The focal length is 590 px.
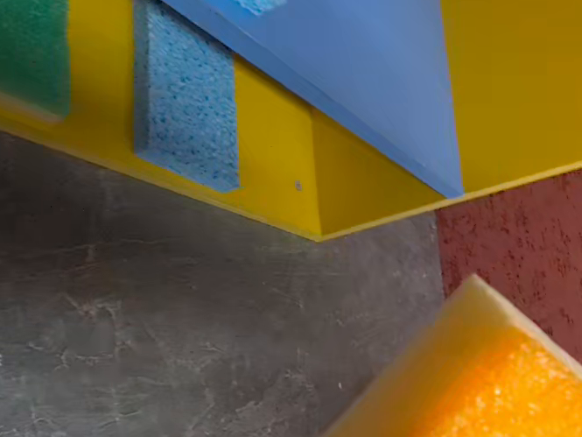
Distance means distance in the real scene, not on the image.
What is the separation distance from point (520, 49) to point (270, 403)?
0.309m

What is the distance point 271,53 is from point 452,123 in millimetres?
226

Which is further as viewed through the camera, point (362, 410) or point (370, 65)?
point (370, 65)

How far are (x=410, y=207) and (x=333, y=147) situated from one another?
3.66 inches

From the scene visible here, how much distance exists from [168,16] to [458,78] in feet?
0.711

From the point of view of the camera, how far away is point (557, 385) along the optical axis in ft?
0.328

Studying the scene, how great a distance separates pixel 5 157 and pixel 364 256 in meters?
0.356

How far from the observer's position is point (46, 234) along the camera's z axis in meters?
0.330

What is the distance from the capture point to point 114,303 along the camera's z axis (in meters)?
0.351

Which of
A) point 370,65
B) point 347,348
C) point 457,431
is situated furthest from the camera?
point 347,348

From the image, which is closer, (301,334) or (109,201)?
(109,201)

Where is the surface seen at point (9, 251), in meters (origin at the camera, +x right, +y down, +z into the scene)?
(-0.135, 0.018, 0.312)

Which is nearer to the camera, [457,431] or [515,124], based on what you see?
[457,431]

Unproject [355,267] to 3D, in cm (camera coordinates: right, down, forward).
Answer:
(6.7, 4.7, 58.4)

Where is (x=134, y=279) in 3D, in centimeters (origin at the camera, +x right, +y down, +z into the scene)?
(-9.0, 3.6, 36.6)

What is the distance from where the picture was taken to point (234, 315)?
42.7 centimetres

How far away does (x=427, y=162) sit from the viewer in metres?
0.398

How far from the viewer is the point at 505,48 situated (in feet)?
1.486

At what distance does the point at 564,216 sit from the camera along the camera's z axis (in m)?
0.739

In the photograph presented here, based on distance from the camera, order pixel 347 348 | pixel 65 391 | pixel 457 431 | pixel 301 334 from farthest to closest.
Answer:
pixel 347 348, pixel 301 334, pixel 65 391, pixel 457 431

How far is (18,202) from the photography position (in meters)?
0.324

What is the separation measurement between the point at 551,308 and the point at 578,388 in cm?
69.0

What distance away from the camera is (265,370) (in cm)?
43.8
